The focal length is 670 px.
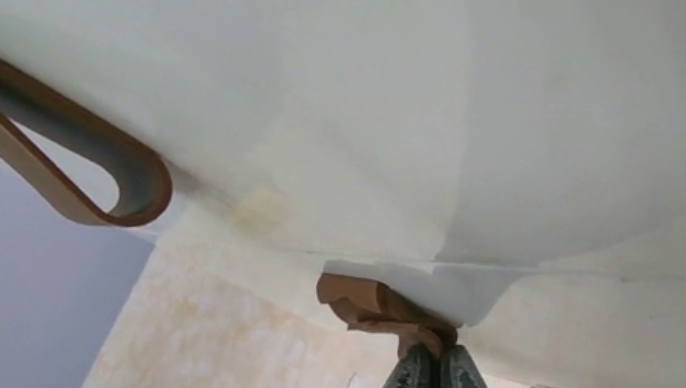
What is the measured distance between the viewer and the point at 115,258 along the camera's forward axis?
692mm

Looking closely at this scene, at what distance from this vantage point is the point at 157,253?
0.644m

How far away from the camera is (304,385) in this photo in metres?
0.368

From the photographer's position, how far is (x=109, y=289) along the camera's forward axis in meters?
0.686

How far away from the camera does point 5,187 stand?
2.119 ft

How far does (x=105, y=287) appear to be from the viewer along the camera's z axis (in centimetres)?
68.6

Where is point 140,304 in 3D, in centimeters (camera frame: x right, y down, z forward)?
(-17.4, 9.8, 61.0)

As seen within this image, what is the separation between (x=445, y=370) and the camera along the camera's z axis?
12.2 cm

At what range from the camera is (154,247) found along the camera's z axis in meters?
0.655

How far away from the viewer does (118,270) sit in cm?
69.1
